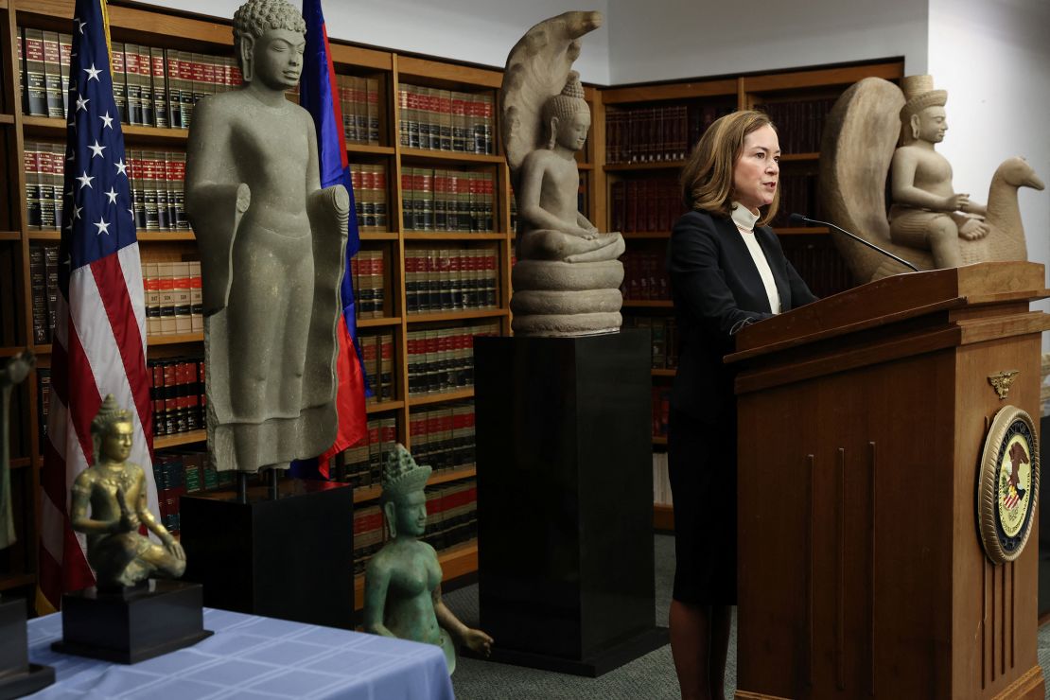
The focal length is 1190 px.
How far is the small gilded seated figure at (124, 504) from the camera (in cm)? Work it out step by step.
Opposite edges: (108, 395), (177, 578)
Actual size ≈ 28.9 cm
Size in pixels = √((177 - 108)² + (578 - 395)²) = 196 px
Distance from the camera = focal length × actual size / size in pixels = 1190 × 28.9 / 196 = 175.5 cm
